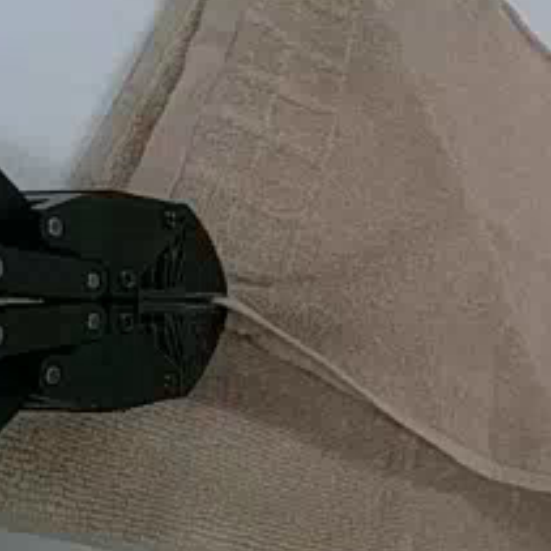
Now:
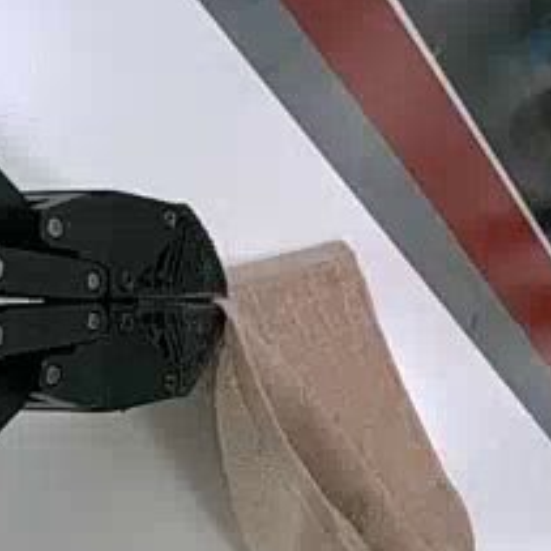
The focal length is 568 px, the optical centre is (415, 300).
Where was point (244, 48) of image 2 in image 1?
out of view
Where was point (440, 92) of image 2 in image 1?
out of view
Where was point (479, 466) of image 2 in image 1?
out of view
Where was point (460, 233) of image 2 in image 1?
out of view
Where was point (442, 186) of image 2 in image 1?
out of view
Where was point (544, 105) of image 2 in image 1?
out of view
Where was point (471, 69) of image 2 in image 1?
out of view
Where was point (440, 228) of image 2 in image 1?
out of view
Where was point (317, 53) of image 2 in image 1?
out of view
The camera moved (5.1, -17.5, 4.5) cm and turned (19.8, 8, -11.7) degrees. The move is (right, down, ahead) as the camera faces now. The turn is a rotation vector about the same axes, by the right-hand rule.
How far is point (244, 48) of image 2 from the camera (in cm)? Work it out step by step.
Same point in image 1: out of view, so can't triangulate
Estimated depth ≈ 170.4 cm
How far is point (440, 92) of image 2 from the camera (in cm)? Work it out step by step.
Same point in image 1: out of view, so can't triangulate
Estimated depth ≈ 284.9 cm
